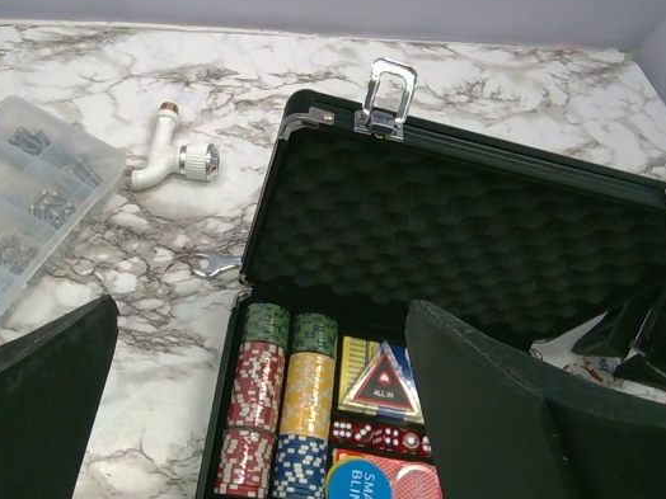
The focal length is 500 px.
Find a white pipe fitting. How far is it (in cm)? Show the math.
Position in the image: (195, 161)
Edge pixels: (151, 145), (215, 173)
Span in pixels = √((215 - 151)² + (173 - 145)²) = 70 px
True span ≈ 7.2 cm
Distance from the camera = focal length · true span / span in pixels = 500 · 7.2 / 70 = 51.4 cm
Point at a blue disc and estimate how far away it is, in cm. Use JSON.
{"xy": [359, 492], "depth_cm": 37.6}
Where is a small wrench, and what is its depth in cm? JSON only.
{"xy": [220, 263], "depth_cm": 48.5}
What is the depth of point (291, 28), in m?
0.669
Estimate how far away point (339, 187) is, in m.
0.327
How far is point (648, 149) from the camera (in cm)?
70.4
